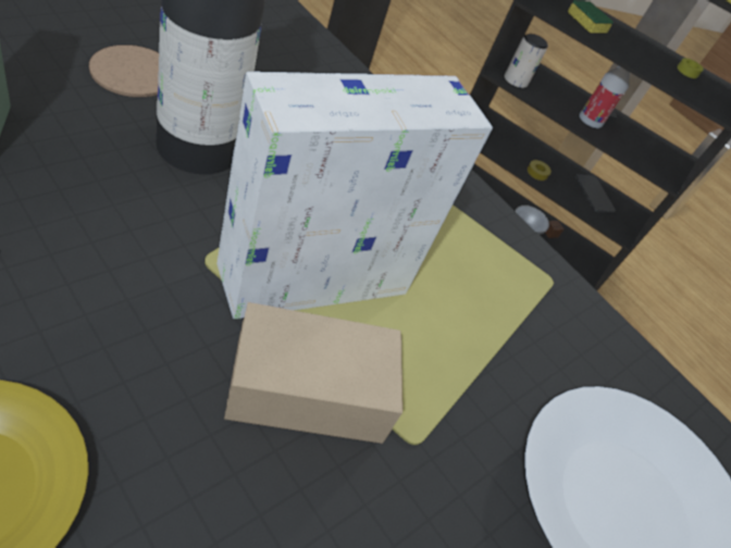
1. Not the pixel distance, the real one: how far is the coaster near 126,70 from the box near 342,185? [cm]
40.1
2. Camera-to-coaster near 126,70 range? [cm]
72.4
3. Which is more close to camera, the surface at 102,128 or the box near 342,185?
box near 342,185
